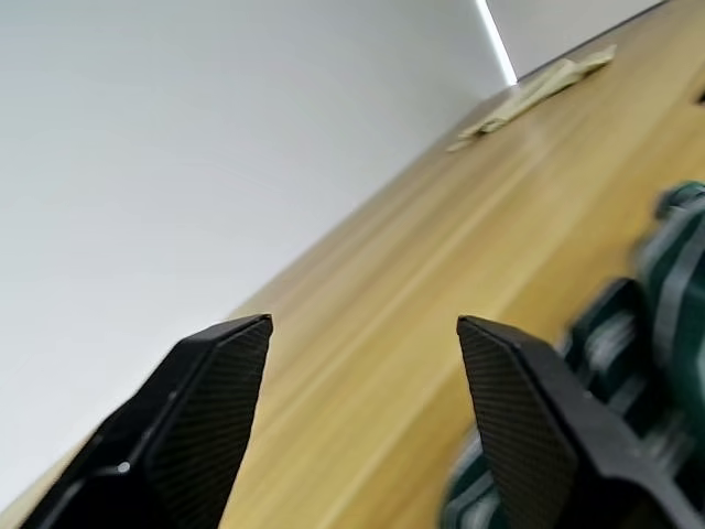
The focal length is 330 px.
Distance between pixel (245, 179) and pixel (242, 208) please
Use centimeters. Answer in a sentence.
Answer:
Pixel (245, 179) and pixel (242, 208) are 5.9 cm apart.
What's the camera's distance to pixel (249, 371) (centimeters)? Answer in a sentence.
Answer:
Relative to the camera, pixel (249, 371) sits at a depth of 8.7 cm.
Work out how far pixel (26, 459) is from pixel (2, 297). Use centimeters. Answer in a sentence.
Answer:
As the crow flies, pixel (26, 459) to pixel (2, 297) is 25.0 cm.
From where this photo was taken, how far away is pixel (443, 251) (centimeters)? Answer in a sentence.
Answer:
From where the picture was taken, pixel (443, 251) is about 35.5 cm away.
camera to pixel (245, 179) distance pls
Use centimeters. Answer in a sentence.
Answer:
Along the camera's viewing axis, pixel (245, 179) is 65.6 cm out.
